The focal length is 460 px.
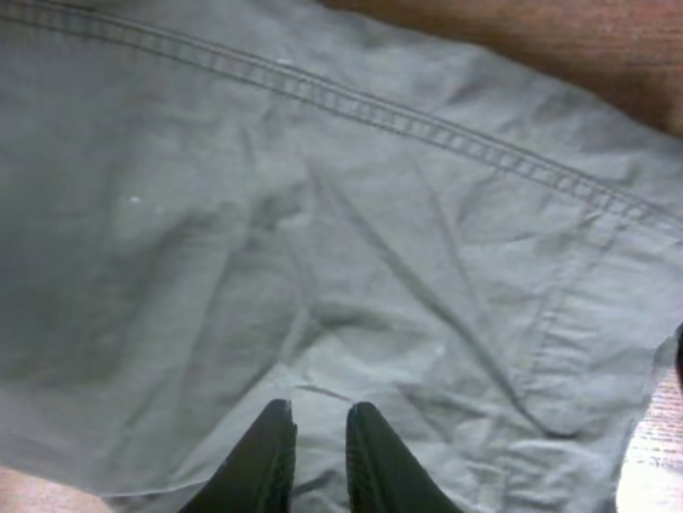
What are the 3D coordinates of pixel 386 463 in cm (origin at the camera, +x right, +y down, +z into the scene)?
(0.6, 3.0, 6.6)

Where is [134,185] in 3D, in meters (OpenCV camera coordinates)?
(-0.102, -0.035, 0.222)

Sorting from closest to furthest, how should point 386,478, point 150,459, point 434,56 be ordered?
1. point 386,478
2. point 434,56
3. point 150,459

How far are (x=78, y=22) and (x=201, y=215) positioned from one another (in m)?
0.103

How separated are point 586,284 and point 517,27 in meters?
0.119

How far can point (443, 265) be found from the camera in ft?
0.746

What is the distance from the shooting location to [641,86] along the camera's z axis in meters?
0.201

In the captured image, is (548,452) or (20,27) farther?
(548,452)

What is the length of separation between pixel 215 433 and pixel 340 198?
138 mm

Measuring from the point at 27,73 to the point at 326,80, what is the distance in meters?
0.143

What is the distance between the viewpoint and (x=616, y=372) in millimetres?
229

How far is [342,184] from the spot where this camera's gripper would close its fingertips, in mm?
142

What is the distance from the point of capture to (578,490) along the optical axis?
0.805ft

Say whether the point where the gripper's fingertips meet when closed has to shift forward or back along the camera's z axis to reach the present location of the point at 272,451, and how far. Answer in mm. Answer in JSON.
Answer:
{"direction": "back", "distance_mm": 25}

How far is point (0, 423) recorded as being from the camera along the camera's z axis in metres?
0.252

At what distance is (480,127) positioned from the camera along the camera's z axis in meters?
0.208

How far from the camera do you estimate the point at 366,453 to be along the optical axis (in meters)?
0.069

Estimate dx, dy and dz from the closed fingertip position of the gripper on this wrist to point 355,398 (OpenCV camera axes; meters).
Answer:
(0.012, 0.039, 0.145)

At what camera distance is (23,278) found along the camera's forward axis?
0.788ft

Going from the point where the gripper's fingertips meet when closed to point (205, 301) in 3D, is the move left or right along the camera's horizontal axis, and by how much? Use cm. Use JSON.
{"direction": "left", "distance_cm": 6.5}

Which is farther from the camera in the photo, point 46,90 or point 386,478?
point 46,90

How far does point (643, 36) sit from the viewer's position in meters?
0.196

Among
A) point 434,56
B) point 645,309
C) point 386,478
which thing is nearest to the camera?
point 386,478

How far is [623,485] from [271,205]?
0.770ft

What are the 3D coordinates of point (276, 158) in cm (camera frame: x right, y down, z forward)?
(-3.1, -4.6, 21.6)

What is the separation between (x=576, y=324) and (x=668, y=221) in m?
0.060

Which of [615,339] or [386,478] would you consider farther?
[615,339]
